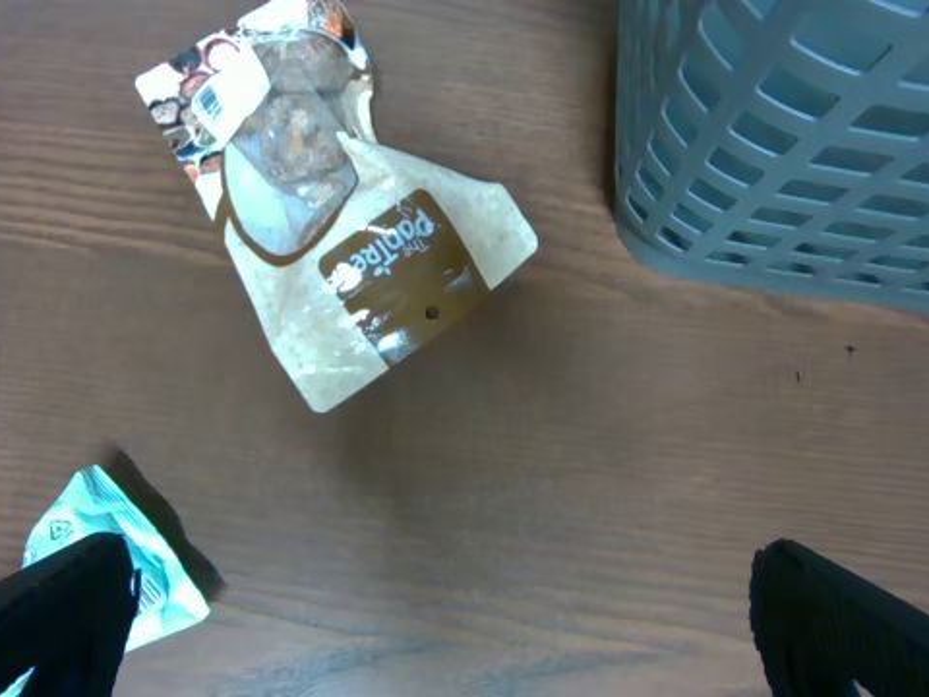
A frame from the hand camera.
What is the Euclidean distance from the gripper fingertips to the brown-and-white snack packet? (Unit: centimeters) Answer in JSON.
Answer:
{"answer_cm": 24.0}
